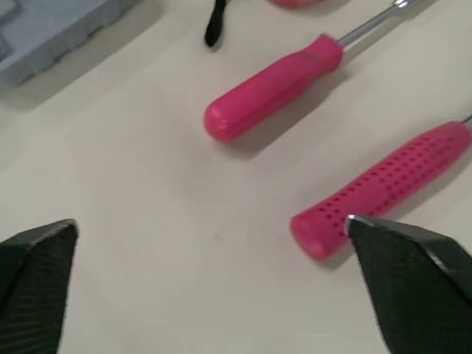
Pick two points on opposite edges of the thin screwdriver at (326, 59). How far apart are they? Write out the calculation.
Physical span ~ 1.8 cm
Edge pixels: (315, 42), (333, 70)
Apparent span = sqrt((333 - 315)**2 + (70 - 42)**2) = 33 px
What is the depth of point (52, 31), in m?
0.226
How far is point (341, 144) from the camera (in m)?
0.200
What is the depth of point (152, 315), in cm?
17.7
